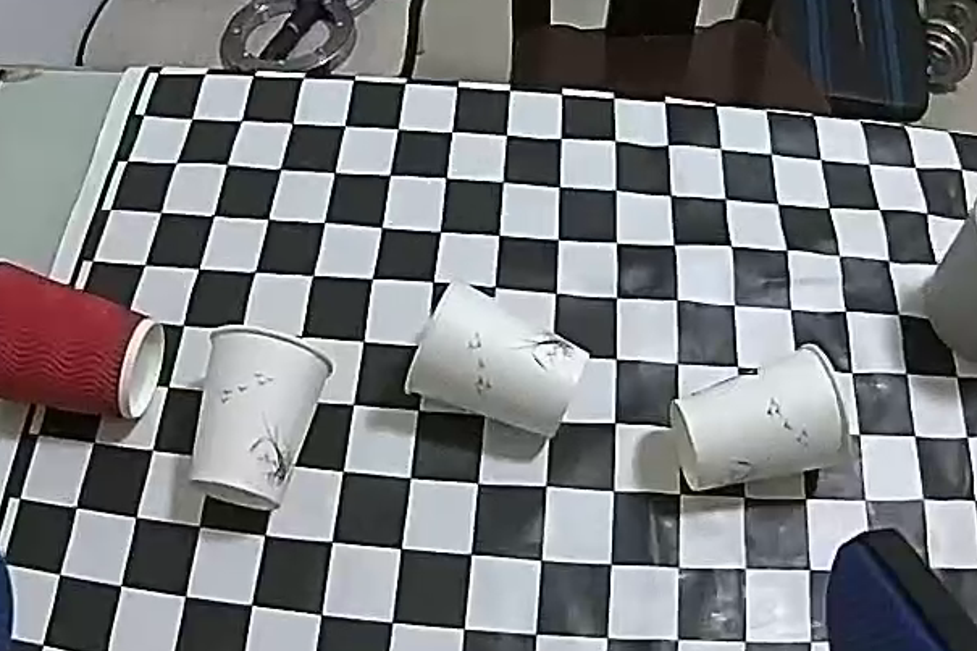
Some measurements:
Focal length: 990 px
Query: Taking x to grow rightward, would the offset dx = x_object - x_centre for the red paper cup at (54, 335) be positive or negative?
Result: negative
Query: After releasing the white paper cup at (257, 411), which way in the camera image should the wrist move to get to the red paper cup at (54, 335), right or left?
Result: left
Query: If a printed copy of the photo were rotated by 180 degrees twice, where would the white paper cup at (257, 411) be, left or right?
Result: left
